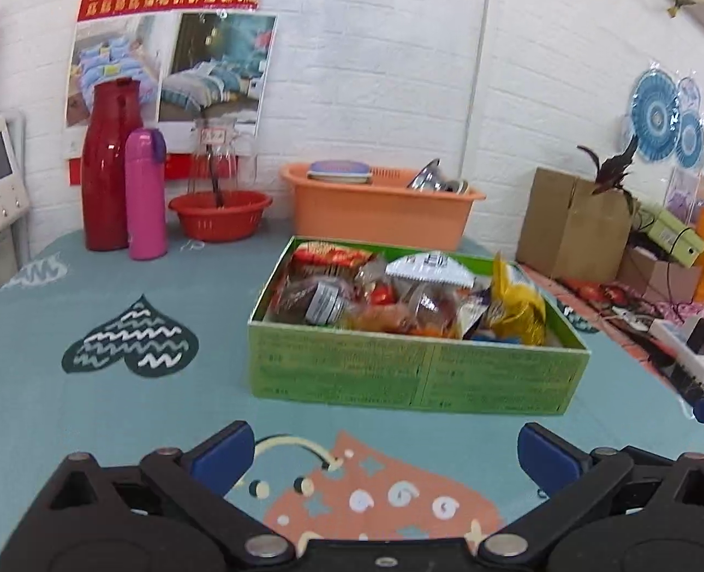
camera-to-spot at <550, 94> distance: 0.838 m.
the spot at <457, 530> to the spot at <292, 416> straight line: 0.150 m.
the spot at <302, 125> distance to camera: 0.759 m.
